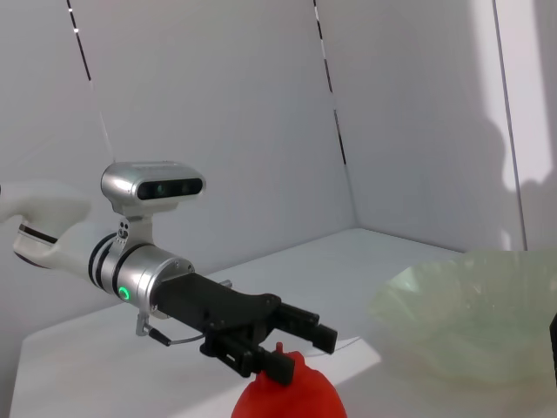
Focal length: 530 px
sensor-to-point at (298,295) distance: 72.7 cm.
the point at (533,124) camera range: 58.6 cm.
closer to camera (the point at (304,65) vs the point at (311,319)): The point at (311,319).
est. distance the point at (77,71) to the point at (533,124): 63.9 cm.
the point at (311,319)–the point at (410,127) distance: 46.2 cm.
